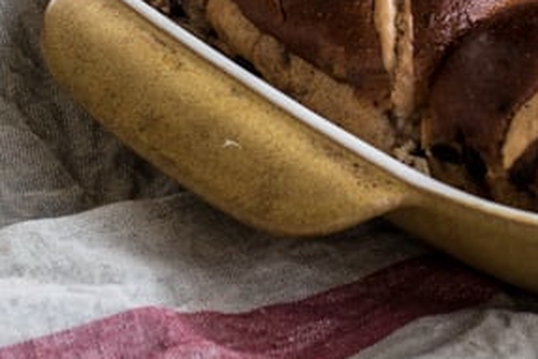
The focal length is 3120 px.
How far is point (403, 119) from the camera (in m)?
0.64
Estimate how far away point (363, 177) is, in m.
0.61
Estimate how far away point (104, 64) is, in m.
0.65
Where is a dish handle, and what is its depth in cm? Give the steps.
Pixel: (209, 123)
Opposite edges: (46, 19), (375, 217)
Span in the image = sqrt((375 - 46)^2 + (217 - 19)^2) = 384 px
Actual span ≈ 7.8 cm
Distance from the camera = focal length * actual span / span in the image = 3120 * 7.8 / 384 = 63.4 cm
